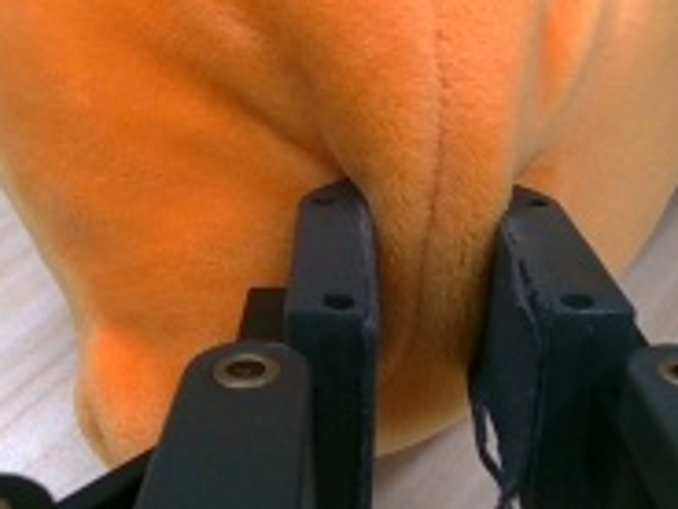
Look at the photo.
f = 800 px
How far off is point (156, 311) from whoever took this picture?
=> 10.2 cm.
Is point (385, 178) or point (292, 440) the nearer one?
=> Point (292, 440).
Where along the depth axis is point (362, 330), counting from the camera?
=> 7.5 cm.
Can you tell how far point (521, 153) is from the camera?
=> 9.3 cm.
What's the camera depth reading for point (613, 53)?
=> 9.6 cm.
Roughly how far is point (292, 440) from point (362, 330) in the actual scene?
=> 1.5 cm.
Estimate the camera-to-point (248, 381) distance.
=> 7.0 cm.
